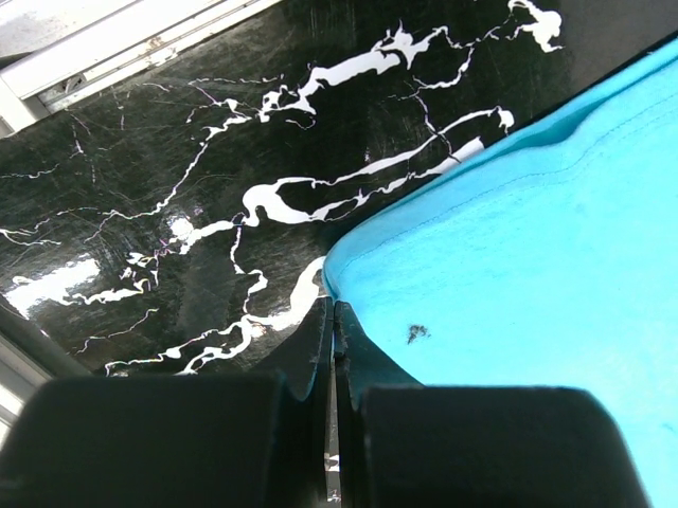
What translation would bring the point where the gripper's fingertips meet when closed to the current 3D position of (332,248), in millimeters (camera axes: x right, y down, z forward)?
(-2, -23, 18)

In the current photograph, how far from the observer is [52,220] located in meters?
0.155

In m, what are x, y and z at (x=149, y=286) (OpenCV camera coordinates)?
(-0.081, 0.012, 0.175)

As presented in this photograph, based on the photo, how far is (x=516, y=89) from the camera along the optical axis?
5.58 inches

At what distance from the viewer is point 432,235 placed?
16.4cm

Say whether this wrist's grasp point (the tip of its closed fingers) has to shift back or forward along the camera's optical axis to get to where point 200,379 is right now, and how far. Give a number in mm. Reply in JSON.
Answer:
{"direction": "back", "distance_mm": 115}

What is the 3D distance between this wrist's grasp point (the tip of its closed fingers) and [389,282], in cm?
3.6

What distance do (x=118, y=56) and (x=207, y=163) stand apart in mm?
50

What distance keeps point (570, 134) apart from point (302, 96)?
0.316ft

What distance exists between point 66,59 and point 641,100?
20.1 centimetres

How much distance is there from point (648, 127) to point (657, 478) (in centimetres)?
26.0

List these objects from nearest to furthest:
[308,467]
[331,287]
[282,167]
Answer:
1. [308,467]
2. [282,167]
3. [331,287]

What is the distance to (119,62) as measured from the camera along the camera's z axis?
14.8 cm

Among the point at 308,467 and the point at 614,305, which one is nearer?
the point at 308,467

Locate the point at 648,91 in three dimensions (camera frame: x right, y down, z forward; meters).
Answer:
(0.106, -0.057, 0.140)

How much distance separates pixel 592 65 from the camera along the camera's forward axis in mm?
139

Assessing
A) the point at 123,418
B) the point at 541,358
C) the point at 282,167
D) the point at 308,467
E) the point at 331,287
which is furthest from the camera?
the point at 541,358

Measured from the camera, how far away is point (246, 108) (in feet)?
0.455

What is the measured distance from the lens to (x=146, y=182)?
0.493ft

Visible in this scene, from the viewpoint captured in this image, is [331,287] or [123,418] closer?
[123,418]

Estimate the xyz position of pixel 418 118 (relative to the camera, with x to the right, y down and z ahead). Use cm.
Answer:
(2.8, -4.9, 14.5)

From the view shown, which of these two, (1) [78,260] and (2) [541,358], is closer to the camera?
(1) [78,260]

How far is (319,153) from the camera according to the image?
0.489 ft

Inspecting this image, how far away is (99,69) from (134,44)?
1.7 centimetres

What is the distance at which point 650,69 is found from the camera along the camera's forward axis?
0.138m

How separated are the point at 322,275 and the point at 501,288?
7.9 cm

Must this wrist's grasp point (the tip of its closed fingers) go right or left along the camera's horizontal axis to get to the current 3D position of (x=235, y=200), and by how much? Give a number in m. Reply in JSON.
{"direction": "left", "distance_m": 0.038}
